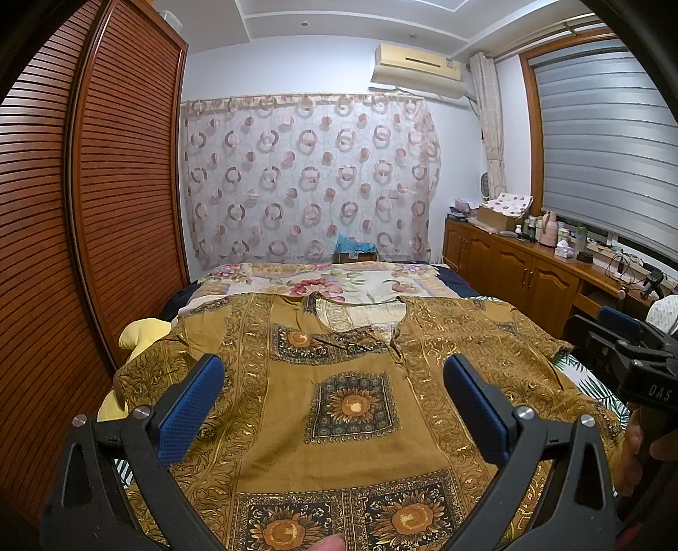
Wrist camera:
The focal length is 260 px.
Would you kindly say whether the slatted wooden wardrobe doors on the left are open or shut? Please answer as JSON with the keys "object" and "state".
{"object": "slatted wooden wardrobe doors", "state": "shut"}
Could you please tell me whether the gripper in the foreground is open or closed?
It is open.
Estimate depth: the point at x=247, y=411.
23.8 centimetres, roughly.
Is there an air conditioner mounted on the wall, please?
Yes, there is an air conditioner mounted high on the wall.
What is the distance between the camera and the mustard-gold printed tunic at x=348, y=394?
About 27.3 centimetres.
